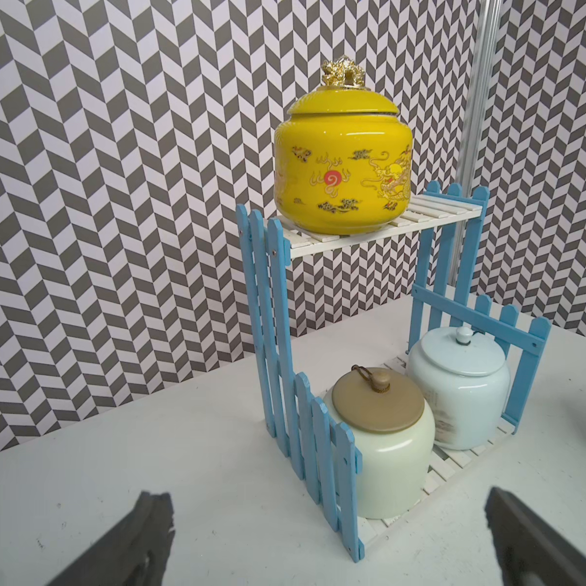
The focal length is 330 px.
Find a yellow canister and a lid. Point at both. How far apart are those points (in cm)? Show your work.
Yellow canister: pixel (344, 141), depth ≈ 25.5 cm
Lid: pixel (377, 397), depth ≈ 35.3 cm
Gap in the image plane ≈ 21.6 cm
Depth gap = 35.3 - 25.5 = 9.8 cm
Straight-line distance = sqrt(gap in the image plane^2 + depth gap^2) = sqrt(21.6^2 + 9.8^2) = 23.7 cm
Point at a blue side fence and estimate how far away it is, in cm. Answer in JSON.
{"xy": [318, 454], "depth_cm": 31.6}
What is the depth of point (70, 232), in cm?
43.8
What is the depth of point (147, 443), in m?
0.462
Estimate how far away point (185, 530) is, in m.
0.357
